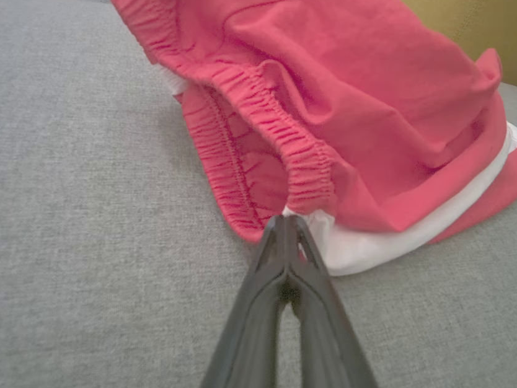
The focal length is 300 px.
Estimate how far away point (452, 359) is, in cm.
13.3
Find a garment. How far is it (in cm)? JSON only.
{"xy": [360, 104], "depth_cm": 12.6}
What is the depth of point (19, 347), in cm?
9.3
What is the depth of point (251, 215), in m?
0.136
